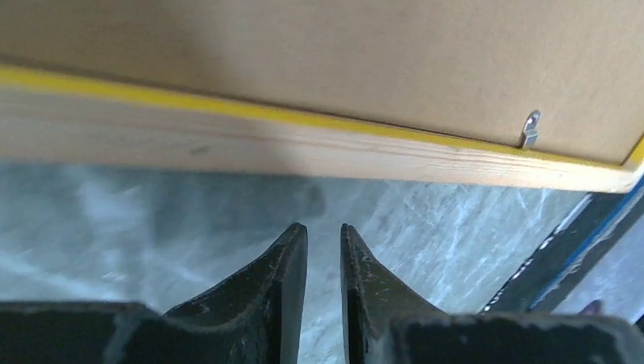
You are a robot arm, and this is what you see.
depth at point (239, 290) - 8.7 cm
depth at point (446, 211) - 20.0 cm
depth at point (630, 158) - 24.4 cm
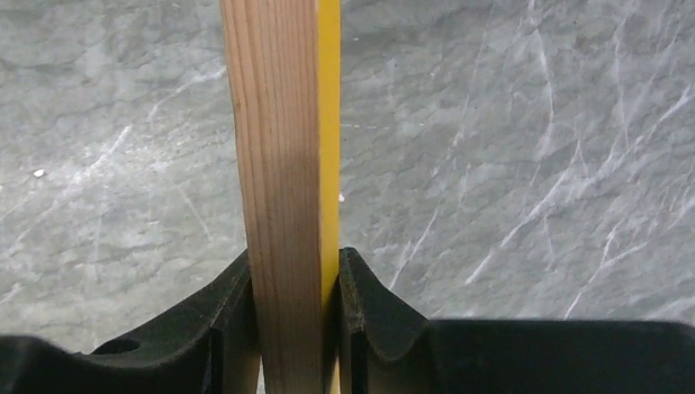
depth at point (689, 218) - 28.9 cm
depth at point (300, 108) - 8.5 cm
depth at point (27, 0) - 16.9 cm
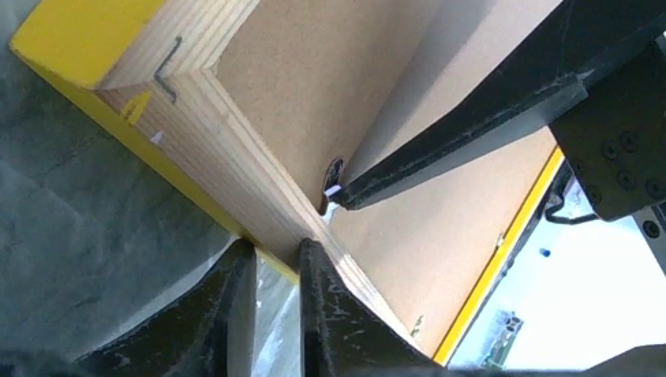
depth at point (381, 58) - 15.8 cm
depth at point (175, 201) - 12.8 cm
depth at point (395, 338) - 8.7 cm
